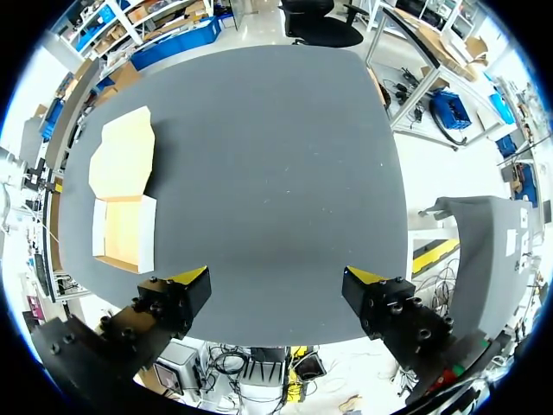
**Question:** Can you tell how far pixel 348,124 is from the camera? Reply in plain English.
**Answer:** It's about 0.298 m away.

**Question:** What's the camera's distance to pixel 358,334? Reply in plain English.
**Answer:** Around 0.244 m.

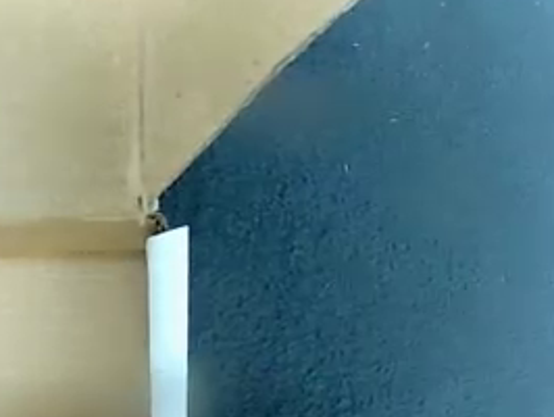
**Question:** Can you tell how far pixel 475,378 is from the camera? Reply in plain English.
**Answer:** It's about 0.116 m away.

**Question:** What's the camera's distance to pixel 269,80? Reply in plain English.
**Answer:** Around 0.111 m.

